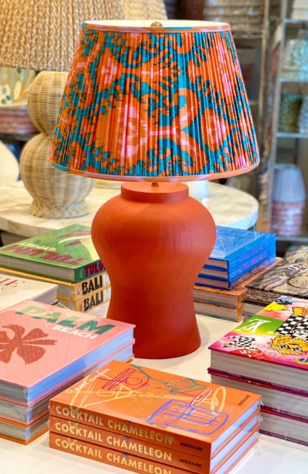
Q: I'd like the distance from the camera to the orange book at x=157, y=407.
[A] 3.31 m
[B] 1.64 m
A: [B] 1.64 m
Q: Could you work out the distance between the book spine at x=130, y=429 and the table lamp at x=156, y=148?
[A] 0.50 m
[B] 0.24 m
A: [A] 0.50 m
Q: What is the direct line distance between the orange ceramic lamp base at x=154, y=263 and the orange book at x=157, y=407?
[A] 0.56 m
[B] 0.35 m
[C] 0.22 m
[D] 0.14 m
A: [B] 0.35 m
Q: If I'm looking through this camera, how far away is the orange ceramic lamp base?
[A] 1.91 m
[B] 1.20 m
A: [A] 1.91 m
Q: The table lamp at x=156, y=148 is how far from the camera?
[A] 1.77 m
[B] 0.87 m
[C] 1.24 m
[D] 0.61 m
A: [A] 1.77 m
Q: how far behind the book spine at x=130, y=429, depth-wise, is the blue book at x=236, y=280?
[A] 0.38 m
[B] 0.59 m
A: [B] 0.59 m
